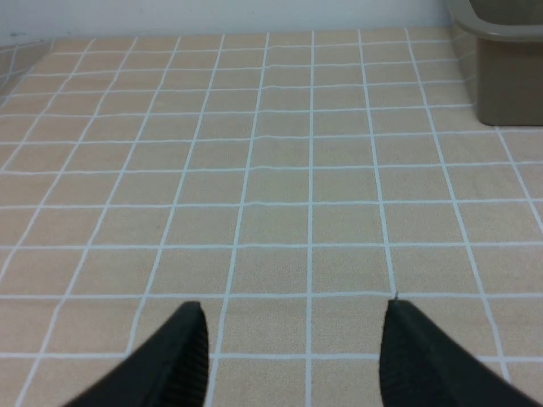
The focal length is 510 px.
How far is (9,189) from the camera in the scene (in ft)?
1.268

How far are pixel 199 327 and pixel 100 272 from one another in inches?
9.17

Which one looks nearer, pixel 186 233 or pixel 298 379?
pixel 298 379

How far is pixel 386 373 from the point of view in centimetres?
11.1

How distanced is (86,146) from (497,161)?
1.042 ft

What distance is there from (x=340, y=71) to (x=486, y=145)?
161 mm

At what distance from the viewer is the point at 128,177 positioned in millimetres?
386

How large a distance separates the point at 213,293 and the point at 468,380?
0.227m

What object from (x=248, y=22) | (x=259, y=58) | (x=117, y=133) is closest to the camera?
(x=117, y=133)

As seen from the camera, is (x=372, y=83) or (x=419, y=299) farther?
(x=372, y=83)

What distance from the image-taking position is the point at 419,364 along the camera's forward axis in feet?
0.296

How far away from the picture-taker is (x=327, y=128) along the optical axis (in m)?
0.414

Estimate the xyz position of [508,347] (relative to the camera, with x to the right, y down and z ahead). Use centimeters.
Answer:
(12.0, 7.3, 25.6)

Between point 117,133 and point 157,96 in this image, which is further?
point 157,96

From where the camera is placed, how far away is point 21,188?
38.5cm

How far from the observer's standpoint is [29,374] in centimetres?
26.8

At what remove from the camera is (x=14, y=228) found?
35.3 cm

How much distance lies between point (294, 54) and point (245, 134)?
0.465ft

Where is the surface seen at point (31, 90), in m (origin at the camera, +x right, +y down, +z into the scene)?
(-0.228, -0.107, 0.496)

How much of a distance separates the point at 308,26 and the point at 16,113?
0.305m

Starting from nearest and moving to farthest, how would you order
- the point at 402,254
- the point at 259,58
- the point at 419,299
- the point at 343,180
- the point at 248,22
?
the point at 419,299 < the point at 402,254 < the point at 343,180 < the point at 259,58 < the point at 248,22

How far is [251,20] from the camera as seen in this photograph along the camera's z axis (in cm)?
55.9

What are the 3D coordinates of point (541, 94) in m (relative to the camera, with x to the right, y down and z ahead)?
(0.193, -0.078, 0.363)
